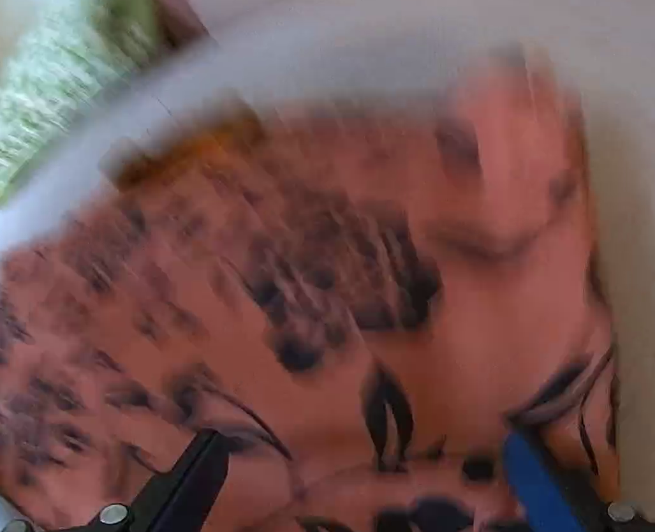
camera-to-point <385, 448> distance: 115mm
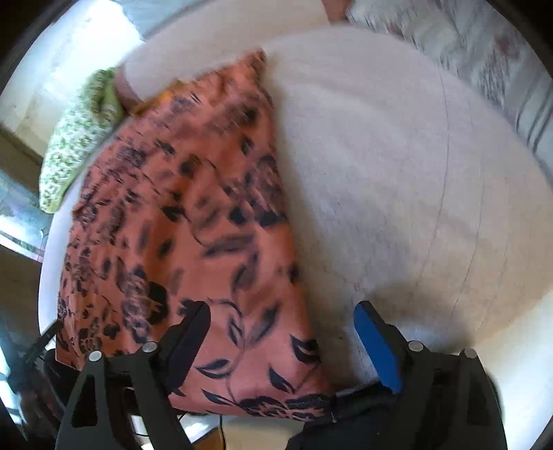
camera-to-point <151, 134> distance: 283mm
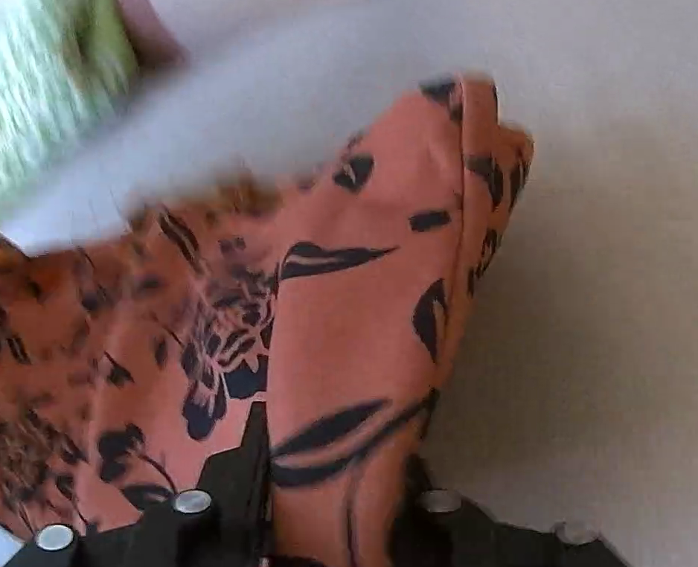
camera-to-point <498, 350> distance: 235mm
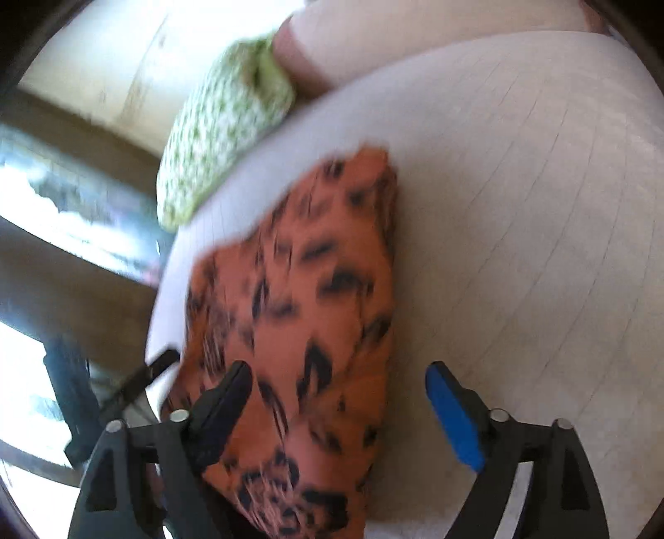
camera-to-point <403, 345> distance: 153mm
